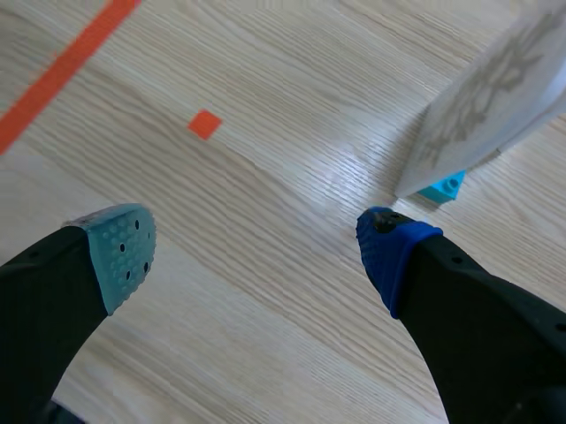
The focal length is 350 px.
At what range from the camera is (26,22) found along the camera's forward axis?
0.269m

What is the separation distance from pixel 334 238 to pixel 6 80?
0.275 meters

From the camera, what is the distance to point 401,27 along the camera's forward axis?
30.3 cm

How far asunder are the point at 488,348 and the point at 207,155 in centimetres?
22.9

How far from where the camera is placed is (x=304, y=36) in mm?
292

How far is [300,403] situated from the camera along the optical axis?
23.6cm

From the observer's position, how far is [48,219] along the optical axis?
24.2cm

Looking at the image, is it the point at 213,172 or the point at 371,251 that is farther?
the point at 213,172

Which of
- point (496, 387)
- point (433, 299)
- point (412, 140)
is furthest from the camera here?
point (412, 140)

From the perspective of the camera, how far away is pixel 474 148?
6.79 inches

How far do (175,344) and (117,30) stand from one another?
248 millimetres

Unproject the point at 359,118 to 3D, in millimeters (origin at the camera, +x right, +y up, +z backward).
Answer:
(58, 75, -282)

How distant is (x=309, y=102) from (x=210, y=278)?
0.159m

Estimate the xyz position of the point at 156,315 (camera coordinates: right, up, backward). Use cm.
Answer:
(-9.1, -7.3, -23.8)

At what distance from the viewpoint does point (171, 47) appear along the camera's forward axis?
0.278 m

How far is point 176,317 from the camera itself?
0.239 m

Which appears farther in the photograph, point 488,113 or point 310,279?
point 310,279
